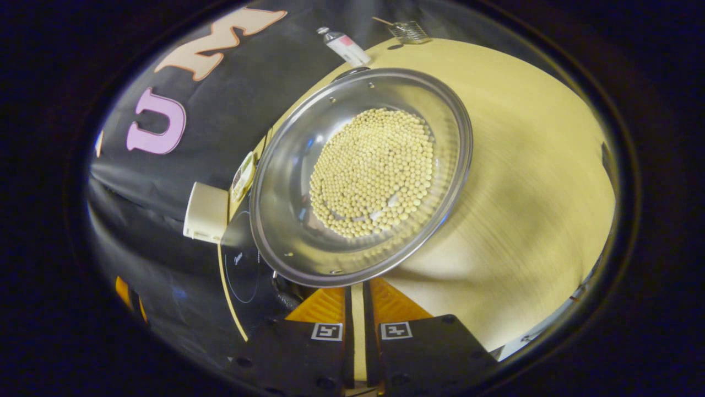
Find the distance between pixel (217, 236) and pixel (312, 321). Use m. 0.519 meters
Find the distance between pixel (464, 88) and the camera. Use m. 0.161 meters
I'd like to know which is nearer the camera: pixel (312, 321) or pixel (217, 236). Pixel (312, 321)
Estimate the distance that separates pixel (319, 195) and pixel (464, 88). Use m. 0.270 meters
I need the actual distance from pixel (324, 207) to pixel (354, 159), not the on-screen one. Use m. 0.072 meters
